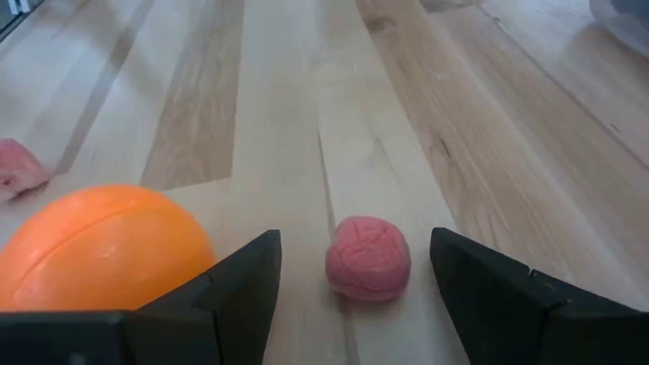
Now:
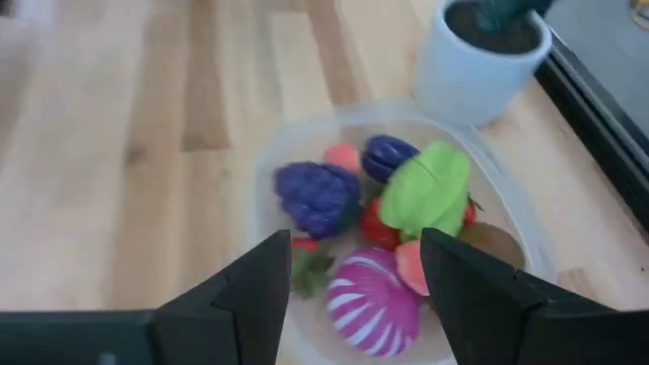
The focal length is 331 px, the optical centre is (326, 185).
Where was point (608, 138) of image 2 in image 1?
out of view
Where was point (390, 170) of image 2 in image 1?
out of view
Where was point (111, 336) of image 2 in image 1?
on the gripper
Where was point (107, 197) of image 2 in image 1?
[368, 52]
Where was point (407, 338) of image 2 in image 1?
out of view
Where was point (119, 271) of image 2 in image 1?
[421, 104]
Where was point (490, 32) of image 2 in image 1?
out of view
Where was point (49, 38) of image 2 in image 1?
out of view
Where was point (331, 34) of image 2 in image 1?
out of view
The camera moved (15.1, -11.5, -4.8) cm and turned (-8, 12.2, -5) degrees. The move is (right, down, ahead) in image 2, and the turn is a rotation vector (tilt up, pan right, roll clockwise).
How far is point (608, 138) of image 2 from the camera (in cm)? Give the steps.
Same point in image 1: out of view, so can't triangulate
Depth: about 28.4 cm
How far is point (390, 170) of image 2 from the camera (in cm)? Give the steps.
Same point in image 1: out of view, so can't triangulate
Depth: about 23.0 cm
